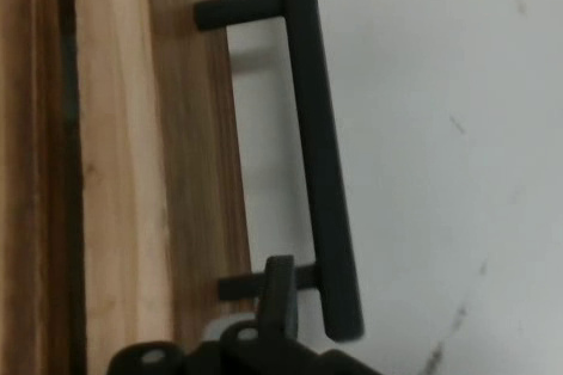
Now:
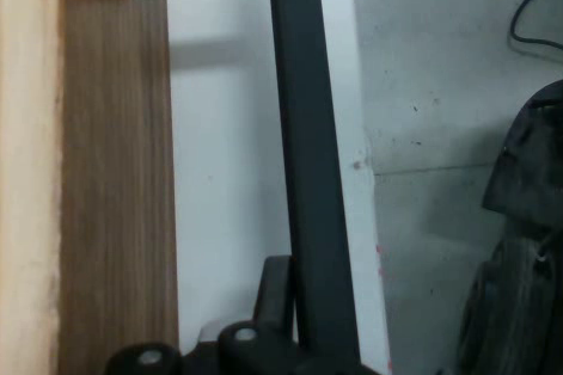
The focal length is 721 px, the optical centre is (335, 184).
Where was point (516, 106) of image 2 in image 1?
out of view
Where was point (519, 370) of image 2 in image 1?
out of view
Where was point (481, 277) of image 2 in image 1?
out of view
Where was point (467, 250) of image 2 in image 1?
out of view
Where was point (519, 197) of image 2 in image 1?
out of view
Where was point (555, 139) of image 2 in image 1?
out of view
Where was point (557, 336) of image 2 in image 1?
out of view
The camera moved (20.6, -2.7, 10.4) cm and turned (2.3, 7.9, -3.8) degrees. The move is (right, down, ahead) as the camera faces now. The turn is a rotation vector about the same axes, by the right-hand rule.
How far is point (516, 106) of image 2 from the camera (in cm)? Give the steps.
Match in image 1: out of view, so can't triangulate
Estimated depth ≈ 85.5 cm
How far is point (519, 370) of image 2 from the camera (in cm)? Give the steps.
Match in image 1: out of view, so can't triangulate
Estimated depth ≈ 61.3 cm
